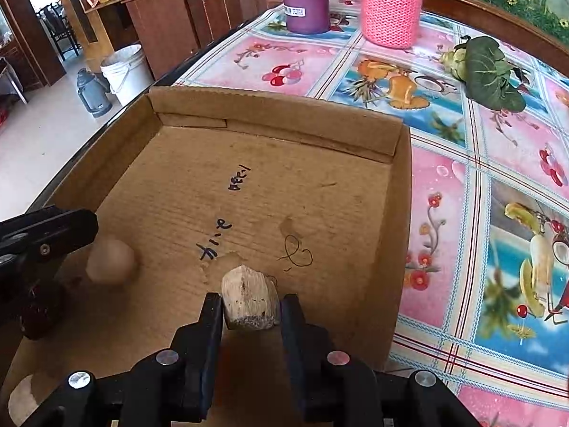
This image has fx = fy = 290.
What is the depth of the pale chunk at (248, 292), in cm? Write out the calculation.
Physical size: about 2.9 cm
Opposite edges: (243, 264), (256, 330)
Size in the image = sqrt((256 - 243)^2 + (330 - 264)^2) = 67 px
Depth = focal length * physical size / size in the image = 290 * 2.9 / 67 = 12.6 cm
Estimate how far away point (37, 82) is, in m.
2.58
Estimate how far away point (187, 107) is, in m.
0.22
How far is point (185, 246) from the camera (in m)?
0.17
